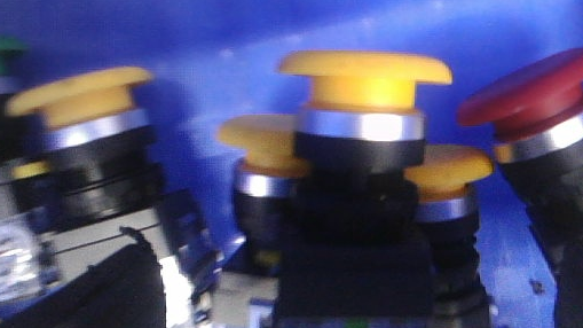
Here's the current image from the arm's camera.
Q: If the left and right halves of the photo were swapped, would the red button at (529, 101) end up in the left half?
A: yes
Q: To move the yellow round domed push-button cap at (351, 79) onto the spot of the red button at (529, 101) by the shortest path, which way does it go in the image, right or left?
A: right
